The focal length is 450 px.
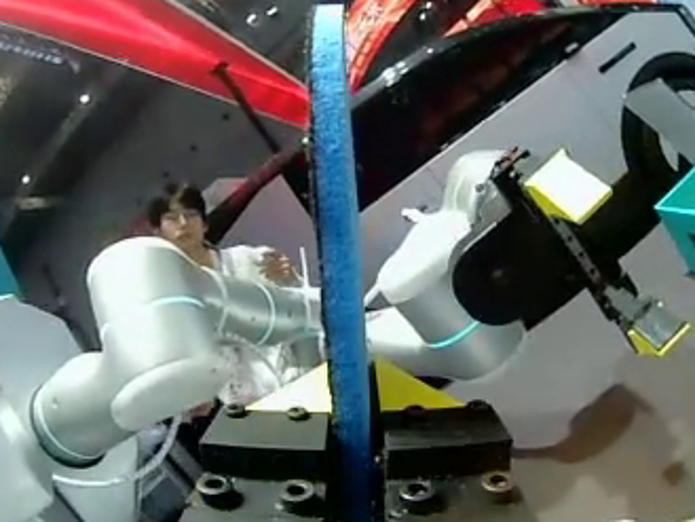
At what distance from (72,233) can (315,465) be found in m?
8.139

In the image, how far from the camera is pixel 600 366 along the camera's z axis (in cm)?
62.8

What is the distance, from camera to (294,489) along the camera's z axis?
7.6cm

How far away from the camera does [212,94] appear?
634.9 centimetres

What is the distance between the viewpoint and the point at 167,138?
20.979ft

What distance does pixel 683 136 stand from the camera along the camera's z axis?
68.3 centimetres

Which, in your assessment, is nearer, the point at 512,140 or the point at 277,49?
the point at 512,140

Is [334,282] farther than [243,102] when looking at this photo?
No

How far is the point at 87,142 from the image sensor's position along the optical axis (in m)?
6.247

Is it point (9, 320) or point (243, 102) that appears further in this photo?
point (243, 102)

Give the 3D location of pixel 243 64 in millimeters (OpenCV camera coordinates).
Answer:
(-1662, -3065, 6457)

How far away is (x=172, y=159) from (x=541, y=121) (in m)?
5.640

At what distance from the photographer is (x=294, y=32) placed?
6.893m

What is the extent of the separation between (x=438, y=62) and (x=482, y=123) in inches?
18.37

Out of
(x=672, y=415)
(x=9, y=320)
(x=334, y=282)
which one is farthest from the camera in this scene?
(x=9, y=320)

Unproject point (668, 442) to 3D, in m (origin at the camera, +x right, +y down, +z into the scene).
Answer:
(0.359, 0.222, 0.384)

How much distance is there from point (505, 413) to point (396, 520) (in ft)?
2.485

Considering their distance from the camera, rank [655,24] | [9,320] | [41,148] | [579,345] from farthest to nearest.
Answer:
[41,148]
[655,24]
[579,345]
[9,320]

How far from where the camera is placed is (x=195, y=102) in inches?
247.40

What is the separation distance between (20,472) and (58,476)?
107 millimetres

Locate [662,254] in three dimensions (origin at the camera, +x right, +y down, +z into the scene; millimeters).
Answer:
(628, 8, 739)

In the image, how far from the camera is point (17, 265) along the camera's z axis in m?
6.480

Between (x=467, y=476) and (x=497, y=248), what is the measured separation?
0.743 feet
